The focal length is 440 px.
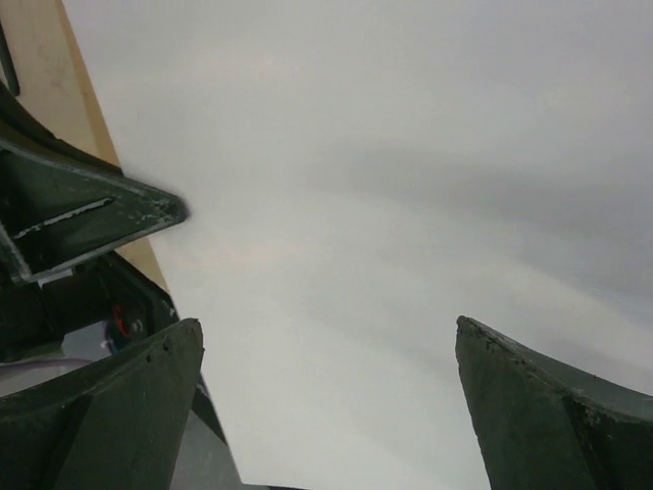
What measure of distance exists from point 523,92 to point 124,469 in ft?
0.574

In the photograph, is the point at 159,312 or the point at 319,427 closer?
the point at 319,427

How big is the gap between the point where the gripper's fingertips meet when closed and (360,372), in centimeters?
12.7

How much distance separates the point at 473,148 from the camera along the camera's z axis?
187mm

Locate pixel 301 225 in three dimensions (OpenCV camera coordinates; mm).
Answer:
(-14, -11, 253)

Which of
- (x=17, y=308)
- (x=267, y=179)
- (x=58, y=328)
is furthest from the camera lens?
(x=58, y=328)

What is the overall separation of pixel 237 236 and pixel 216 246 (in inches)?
0.62

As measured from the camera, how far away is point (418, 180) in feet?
0.683

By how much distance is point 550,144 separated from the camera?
0.545ft

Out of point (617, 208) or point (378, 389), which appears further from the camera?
point (378, 389)

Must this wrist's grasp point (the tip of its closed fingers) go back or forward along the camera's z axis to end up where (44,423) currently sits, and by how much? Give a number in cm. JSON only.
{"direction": "back", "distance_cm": 8.1}

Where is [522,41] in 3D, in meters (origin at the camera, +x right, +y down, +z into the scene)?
(0.073, -0.075, 0.163)

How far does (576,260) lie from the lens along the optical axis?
0.559ft

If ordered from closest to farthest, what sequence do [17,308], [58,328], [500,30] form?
[500,30]
[17,308]
[58,328]

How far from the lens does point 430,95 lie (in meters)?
0.193

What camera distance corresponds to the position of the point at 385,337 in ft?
0.812

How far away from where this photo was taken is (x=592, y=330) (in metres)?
0.173

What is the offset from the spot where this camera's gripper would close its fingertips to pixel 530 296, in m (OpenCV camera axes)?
(0.087, -0.006, 0.039)

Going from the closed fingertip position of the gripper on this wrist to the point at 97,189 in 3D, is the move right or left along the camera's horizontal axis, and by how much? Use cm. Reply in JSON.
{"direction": "left", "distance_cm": 11.4}

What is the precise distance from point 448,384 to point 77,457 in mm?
191

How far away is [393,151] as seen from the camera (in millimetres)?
213

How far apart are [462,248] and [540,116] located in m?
0.065

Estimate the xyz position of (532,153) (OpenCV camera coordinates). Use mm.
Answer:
(80, -36, 171)

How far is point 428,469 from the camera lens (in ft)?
0.832

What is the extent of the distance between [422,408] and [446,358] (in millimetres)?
40

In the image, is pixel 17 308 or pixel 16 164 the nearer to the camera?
pixel 16 164

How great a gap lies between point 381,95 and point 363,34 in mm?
29
